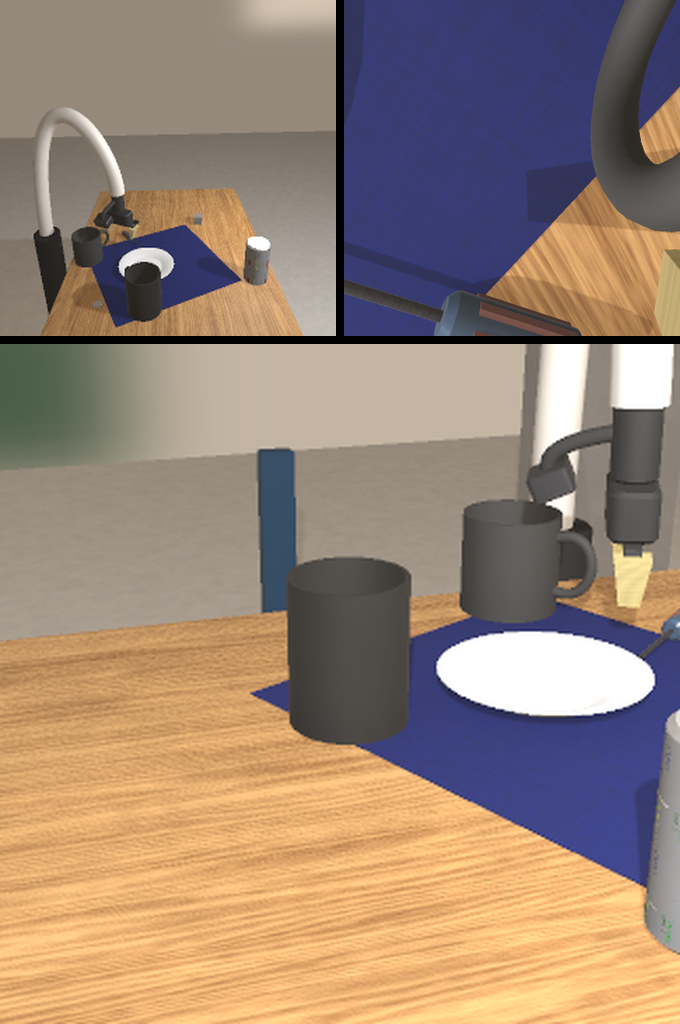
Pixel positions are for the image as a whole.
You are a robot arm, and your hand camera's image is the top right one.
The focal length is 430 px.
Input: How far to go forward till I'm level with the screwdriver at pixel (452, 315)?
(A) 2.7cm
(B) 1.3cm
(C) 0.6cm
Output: A
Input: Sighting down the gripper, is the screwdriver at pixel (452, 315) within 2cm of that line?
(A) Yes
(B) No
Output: B
